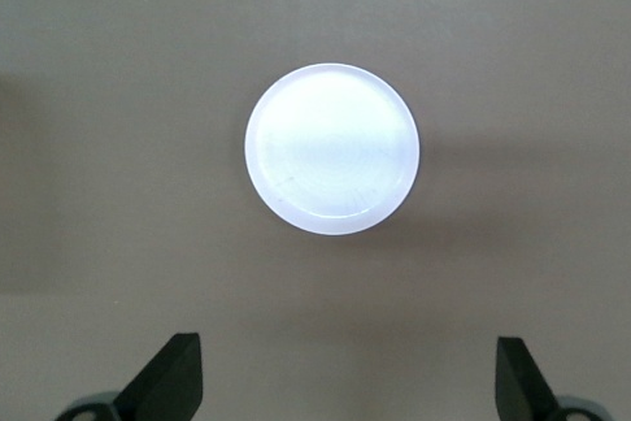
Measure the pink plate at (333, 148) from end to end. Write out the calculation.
Physical span: about 18.7 cm
Endpoints: (244, 149), (420, 149)
Apparent span = 420 - 244 = 176 px
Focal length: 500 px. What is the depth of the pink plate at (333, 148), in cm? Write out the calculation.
Depth = focal length * physical span / apparent span = 500 * 18.7 / 176 = 53.1 cm
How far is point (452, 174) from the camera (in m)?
0.552
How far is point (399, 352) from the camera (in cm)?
59.4
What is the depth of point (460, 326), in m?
0.585
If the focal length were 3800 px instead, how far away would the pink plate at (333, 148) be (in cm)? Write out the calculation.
Depth = focal length * physical span / apparent span = 3800 * 18.7 / 176 = 403.8 cm
